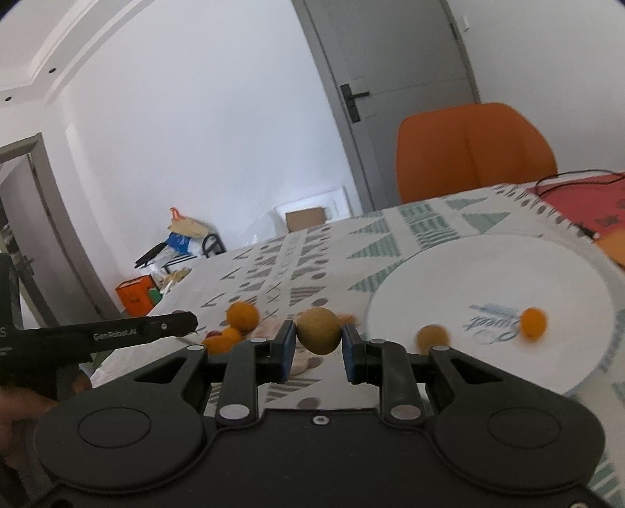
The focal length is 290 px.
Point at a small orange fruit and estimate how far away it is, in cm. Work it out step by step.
Pixel: (241, 314)
Edges: (236, 328), (249, 303)
Span in the image = √((249 - 236)² + (328 - 303)²) = 28 px
Actual span ≈ 3.3 cm
Distance from the camera = focal length · actual span / span in the image = 290 · 3.3 / 28 = 34.2 cm
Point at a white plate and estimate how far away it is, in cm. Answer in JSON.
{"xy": [474, 286], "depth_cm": 25.5}
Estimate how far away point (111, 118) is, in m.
1.658
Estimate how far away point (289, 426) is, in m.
0.053
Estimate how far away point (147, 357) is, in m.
0.337
